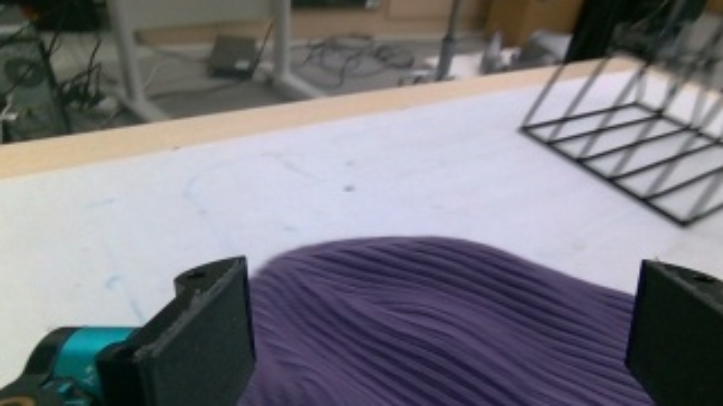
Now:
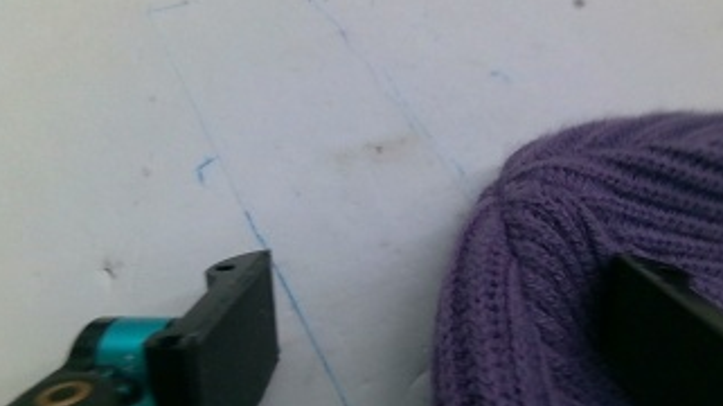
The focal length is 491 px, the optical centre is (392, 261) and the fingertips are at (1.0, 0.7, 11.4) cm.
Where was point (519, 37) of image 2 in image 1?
[308, 209]
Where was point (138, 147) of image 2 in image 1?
[74, 273]
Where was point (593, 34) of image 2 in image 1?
[353, 205]
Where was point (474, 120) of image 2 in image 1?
[270, 252]
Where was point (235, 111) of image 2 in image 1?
[133, 254]
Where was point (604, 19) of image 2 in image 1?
[362, 197]
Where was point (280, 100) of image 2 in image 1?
[160, 247]
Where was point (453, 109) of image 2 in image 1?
[260, 247]
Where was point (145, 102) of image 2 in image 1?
[81, 251]
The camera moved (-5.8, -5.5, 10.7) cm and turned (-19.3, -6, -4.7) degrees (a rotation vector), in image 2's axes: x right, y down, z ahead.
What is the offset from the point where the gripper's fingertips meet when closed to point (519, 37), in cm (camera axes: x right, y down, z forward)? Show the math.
In image 1: (308, 209)
Lens distortion: small
With the camera's turn undone = (308, 209) rotated by (19.3, 6, 4.7) degrees = (367, 25)
Parallax in x = 367 - 519 = -152 px
Pixels from centre = 367 - 392 = -25 px
Depth = (focal length * move right - pixels from centre * move ahead) / parallax = (491 * (-5.8) - (-25) * 10.7) / (-152) = (-2847.8 - (-267.5)) / (-152) = -2580.3 / (-152) = 17.0 cm
Right of the camera = (x - centre x) * depth / focal length = (519 - 392) * 17.0 / 491 = 4.4 cm
Down from the camera = (y - centre y) * depth / focal length = (37 - 261) * 17.0 / 491 = -7.8 cm
Offset = (right, down, depth) - fingertips = (4.4, -7.8, 17.0) - (1.0, 0.7, 11.4) = (3.4, -8.5, 5.6) cm
If I closed now, would that point be between the fingertips? no
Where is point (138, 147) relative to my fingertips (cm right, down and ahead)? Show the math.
In image 1: (74, 273)
Lens distortion: small
With the camera's turn undone = (74, 273) rotated by (19.3, 6, 4.7) degrees = (134, 82)
Parallax in y = 82 - 147 = -65 px
Pixels from centre = 82 - 261 = -179 px
Depth = (focal length * move down - pixels from centre * move ahead) / parallax = (491 * (-5.5) - (-179) * 10.7) / (-65) = (-2700.5 - (-1915.3)) / (-65) = -785.2 / (-65) = 12.1 cm
Right of the camera = (x - centre x) * depth / focal length = (138 - 392) * 12.1 / 491 = -6.3 cm
Down from the camera = (y - centre y) * depth / focal length = (147 - 261) * 12.1 / 491 = -2.8 cm
Offset = (right, down, depth) - fingertips = (-6.3, -2.8, 12.1) - (1.0, 0.7, 11.4) = (-7.3, -3.5, 0.7) cm
If I closed now, would that point be between the fingertips? no
